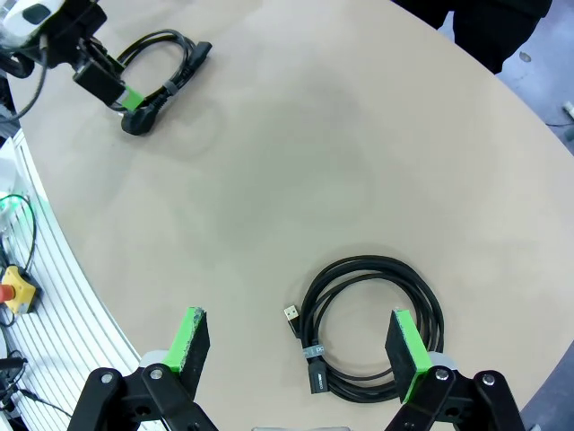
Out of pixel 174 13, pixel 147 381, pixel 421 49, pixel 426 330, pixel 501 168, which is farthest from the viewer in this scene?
pixel 174 13

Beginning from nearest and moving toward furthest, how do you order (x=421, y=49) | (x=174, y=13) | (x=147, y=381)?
1. (x=147, y=381)
2. (x=421, y=49)
3. (x=174, y=13)

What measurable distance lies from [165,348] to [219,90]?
1.102ft

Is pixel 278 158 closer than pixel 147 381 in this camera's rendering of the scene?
No

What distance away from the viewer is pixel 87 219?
39.4cm

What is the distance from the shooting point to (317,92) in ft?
1.258

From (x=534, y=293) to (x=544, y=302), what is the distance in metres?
0.022

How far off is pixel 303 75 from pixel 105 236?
33.6 centimetres

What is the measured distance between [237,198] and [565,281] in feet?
1.409

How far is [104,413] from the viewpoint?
6.9 centimetres

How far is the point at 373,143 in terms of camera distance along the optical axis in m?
0.362

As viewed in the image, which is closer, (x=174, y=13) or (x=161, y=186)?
(x=161, y=186)

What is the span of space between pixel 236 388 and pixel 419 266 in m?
0.243

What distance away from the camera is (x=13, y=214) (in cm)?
59.1

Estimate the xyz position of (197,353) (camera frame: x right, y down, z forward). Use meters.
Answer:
(-0.034, 0.049, 0.113)

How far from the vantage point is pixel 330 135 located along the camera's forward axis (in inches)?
14.57

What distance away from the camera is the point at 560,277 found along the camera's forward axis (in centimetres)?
29.9

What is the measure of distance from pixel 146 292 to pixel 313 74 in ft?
1.130

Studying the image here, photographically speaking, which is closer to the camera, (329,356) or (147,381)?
(147,381)

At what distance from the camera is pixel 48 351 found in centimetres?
51.7

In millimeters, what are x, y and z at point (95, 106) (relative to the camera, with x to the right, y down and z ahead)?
(-309, -186, 432)

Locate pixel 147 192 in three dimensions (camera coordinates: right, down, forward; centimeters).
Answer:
(-18.0, -3.8, 38.7)

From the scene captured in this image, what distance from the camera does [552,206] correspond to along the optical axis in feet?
1.036
